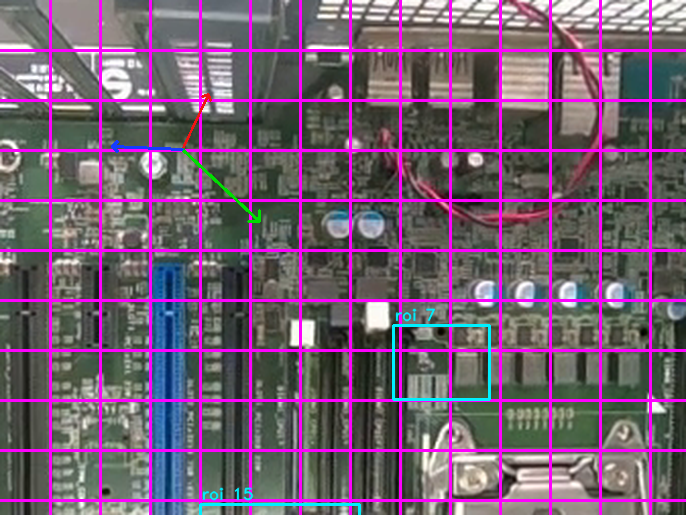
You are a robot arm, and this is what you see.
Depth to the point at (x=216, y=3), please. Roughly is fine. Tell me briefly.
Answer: Looks like 5 inches.
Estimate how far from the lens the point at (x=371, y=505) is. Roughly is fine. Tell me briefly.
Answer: Depth: 10 inches.
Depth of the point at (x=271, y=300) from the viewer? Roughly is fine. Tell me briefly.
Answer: That's 10 inches.
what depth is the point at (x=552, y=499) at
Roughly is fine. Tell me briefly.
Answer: That's 10 inches.
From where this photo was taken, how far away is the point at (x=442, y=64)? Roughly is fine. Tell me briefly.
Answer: 9 inches, roughly.
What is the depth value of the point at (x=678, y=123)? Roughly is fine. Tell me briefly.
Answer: Estimated at 10 inches.
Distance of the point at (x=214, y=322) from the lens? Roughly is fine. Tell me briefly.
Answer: Depth: 10 inches.
